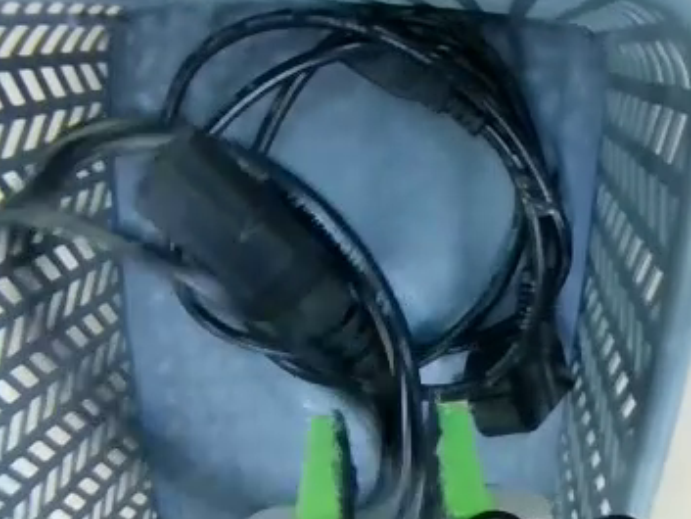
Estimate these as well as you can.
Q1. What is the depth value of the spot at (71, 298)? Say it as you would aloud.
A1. Twenty-eight centimetres.

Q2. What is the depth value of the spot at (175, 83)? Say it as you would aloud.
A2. Twenty-eight centimetres.

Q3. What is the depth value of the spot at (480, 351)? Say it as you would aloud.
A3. Twenty-eight centimetres.

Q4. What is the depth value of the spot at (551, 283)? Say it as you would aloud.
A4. Twenty-six centimetres.

